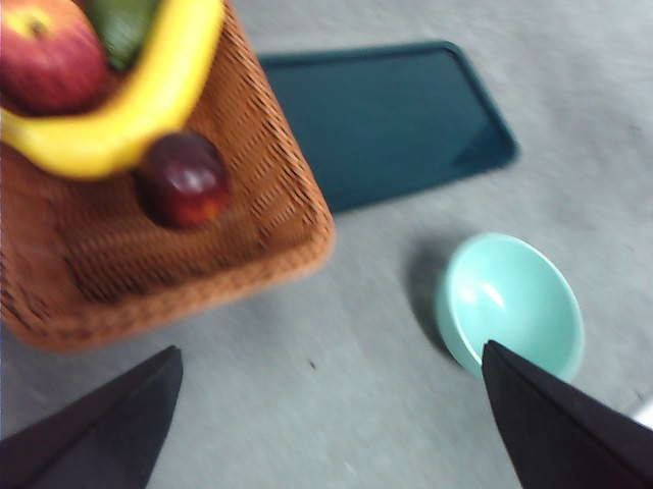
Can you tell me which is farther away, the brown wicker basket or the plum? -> the brown wicker basket
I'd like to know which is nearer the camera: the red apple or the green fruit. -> the red apple
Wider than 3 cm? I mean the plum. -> yes
